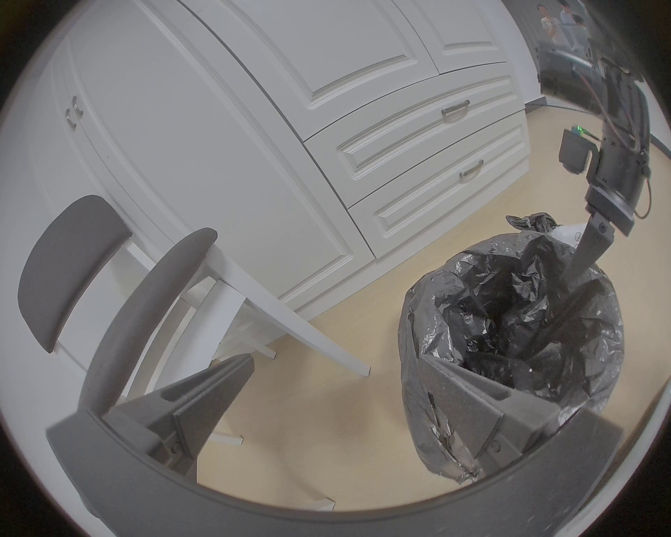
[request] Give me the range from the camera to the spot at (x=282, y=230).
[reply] 42.6 centimeters
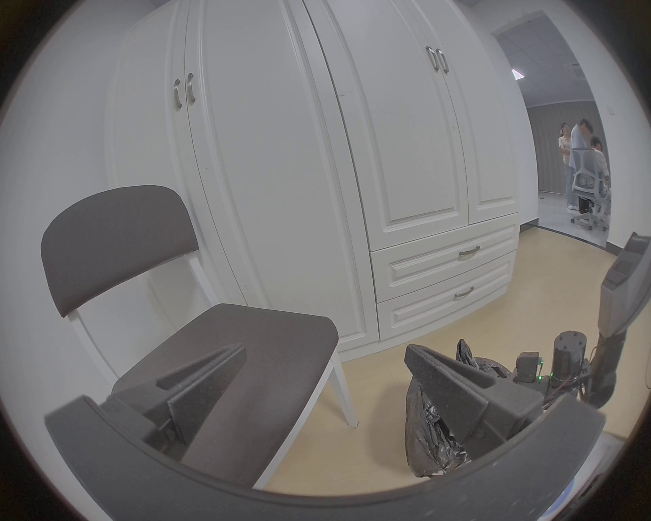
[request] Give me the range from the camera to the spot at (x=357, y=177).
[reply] 43.2 centimeters
